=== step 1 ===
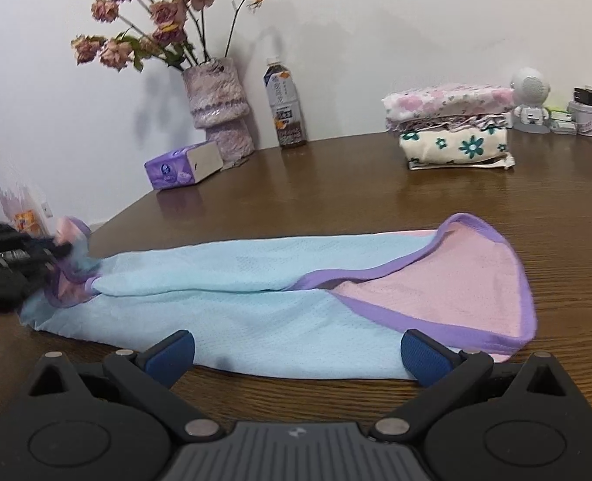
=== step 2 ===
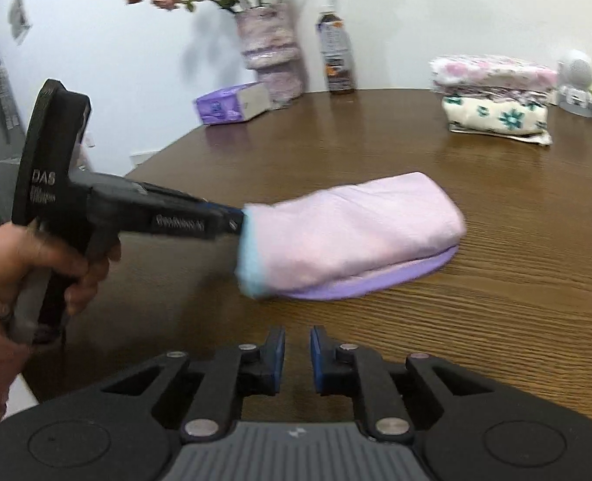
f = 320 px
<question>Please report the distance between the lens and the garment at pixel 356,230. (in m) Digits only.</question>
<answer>0.220</answer>
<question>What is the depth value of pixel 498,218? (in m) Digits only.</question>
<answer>0.240</answer>
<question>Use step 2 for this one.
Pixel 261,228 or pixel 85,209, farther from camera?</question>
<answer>pixel 261,228</answer>
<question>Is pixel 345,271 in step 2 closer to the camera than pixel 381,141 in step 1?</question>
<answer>Yes</answer>
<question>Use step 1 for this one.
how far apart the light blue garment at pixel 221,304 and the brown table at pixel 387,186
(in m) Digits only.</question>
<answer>0.247</answer>
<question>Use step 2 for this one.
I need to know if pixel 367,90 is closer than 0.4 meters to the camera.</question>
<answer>No</answer>
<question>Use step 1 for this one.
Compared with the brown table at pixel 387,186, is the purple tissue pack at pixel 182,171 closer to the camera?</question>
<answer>No</answer>
